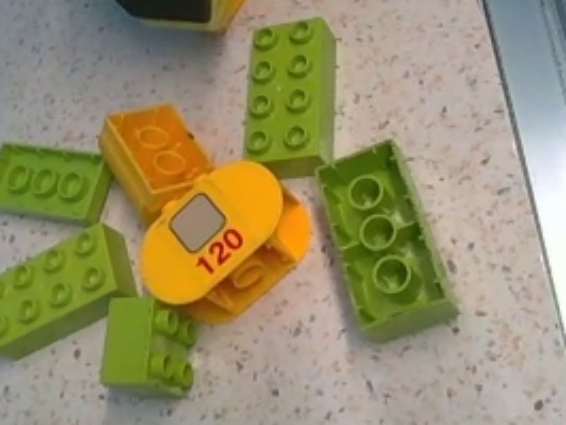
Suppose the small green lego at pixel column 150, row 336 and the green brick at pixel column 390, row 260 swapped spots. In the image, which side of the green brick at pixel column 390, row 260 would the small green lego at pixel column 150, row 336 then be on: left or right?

right

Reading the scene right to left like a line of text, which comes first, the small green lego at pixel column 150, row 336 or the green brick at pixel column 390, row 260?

the green brick

